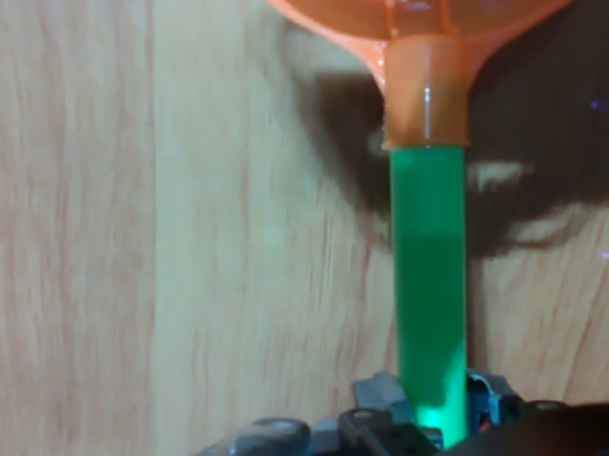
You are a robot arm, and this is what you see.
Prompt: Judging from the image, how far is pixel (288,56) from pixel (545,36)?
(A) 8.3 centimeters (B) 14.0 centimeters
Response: (A)

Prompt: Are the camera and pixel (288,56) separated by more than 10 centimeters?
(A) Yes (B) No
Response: (A)

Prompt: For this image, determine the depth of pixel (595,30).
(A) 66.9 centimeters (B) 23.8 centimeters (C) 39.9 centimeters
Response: (B)

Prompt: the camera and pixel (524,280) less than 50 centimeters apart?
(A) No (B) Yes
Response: (B)

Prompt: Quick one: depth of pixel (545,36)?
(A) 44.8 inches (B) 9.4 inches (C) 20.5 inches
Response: (B)

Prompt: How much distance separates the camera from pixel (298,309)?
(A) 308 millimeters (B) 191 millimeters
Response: (A)

